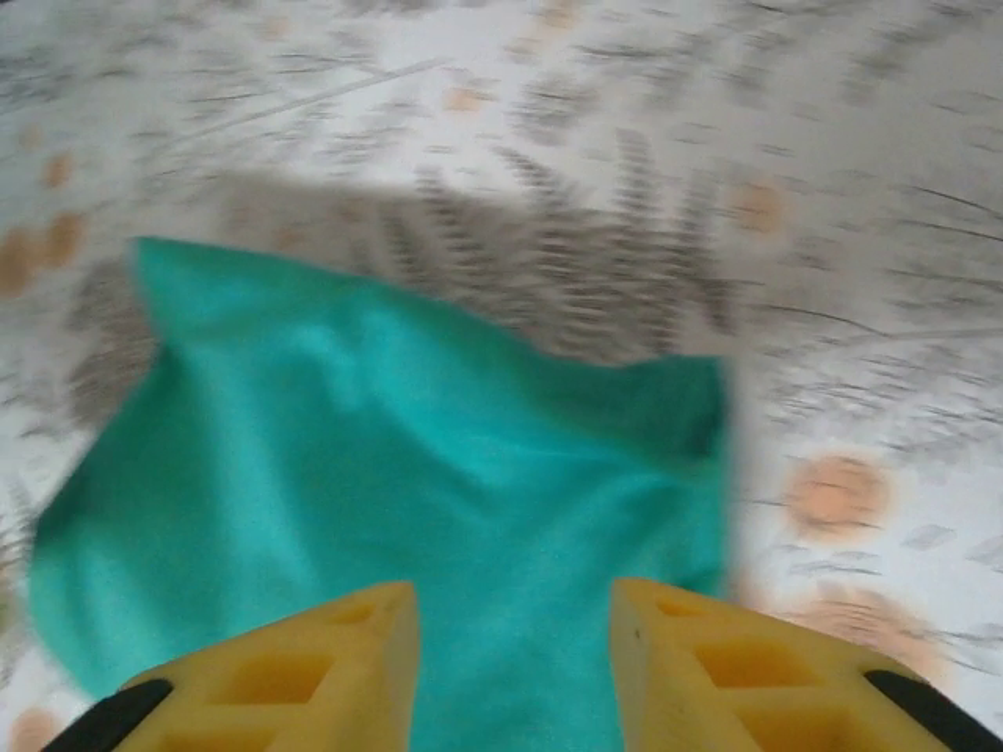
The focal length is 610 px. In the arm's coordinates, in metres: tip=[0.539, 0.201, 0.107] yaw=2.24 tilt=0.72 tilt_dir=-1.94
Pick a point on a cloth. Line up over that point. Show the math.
Cloth: pixel (392, 470)
Going straight down, the gripper lands at: (623, 552)
Error right in the picture ≈ -0.059 m
Error up in the picture ≈ 0.022 m
Picture right, in the arm's axes = (cos(yaw), sin(yaw)) = (cos(2.24), sin(2.24)) = (-0.620, 0.784)
Picture up, in the arm's axes = (-sin(yaw), cos(yaw)) = (-0.784, -0.620)
Move = error right × picture right + error up × picture up = -0.059 × (-0.620, 0.784) + 0.022 × (-0.784, -0.620) = (0.019, -0.060) m
Goal = tip + move = (0.539, 0.201) + (0.019, -0.060) = (0.558, 0.141) m
Distance to move = √(0.019² + (-0.060)²) = 0.063 m
Lined up before the move (within 0.02 m)? 0.063 ≥ 0.02, so no
